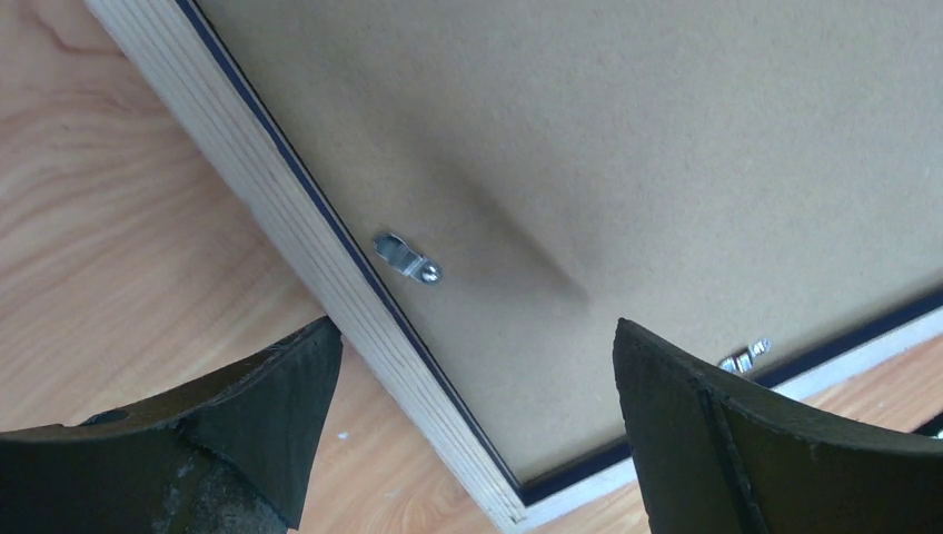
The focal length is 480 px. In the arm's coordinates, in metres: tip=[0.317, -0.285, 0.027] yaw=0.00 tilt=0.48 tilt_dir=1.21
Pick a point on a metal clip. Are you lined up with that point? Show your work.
Metal clip: pixel (414, 266)
Spot straight below the gripper: (471, 313)
Gap right in the image ≈ -0.018 m
Gap up in the image ≈ 0.020 m
Image right, in the arm's axes = (cos(yaw), sin(yaw)) = (cos(0.00), sin(0.00)) = (1.000, 0.000)
Image up, in the arm's axes = (-sin(yaw), cos(yaw)) = (0.000, 1.000)
Move = gap right × image right + gap up × image up = -0.018 × (1.000, 0.000) + 0.020 × (0.000, 1.000) = (-0.018, 0.020) m
Target = tip + move = (0.317, -0.285) + (-0.018, 0.020) = (0.299, -0.265) m
Distance to move = √((-0.018)² + 0.020²) = 0.027 m
Lined up (within 0.02 m)? 0.027 ≥ 0.02, so no
